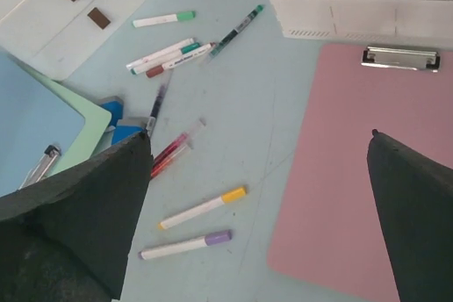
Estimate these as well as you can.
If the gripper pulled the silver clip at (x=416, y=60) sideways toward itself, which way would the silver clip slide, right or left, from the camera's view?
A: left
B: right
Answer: A
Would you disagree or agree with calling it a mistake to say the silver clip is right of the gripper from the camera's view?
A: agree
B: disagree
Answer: B
